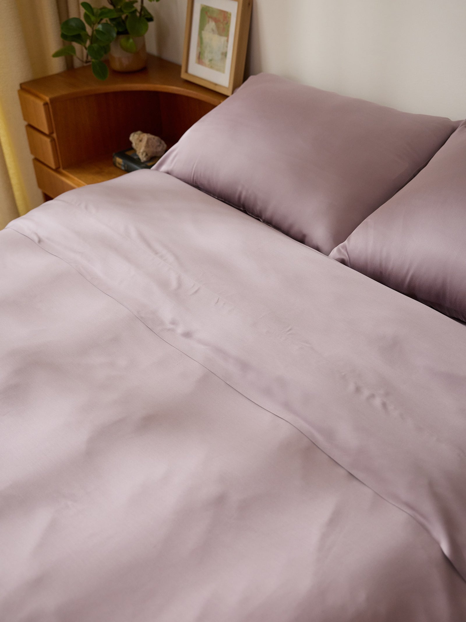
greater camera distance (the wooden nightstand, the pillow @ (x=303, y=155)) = wooden nightstand
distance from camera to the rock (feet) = 8.3
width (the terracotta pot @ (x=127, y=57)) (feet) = 0.4
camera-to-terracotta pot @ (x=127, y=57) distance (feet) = 8.4
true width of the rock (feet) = 0.4
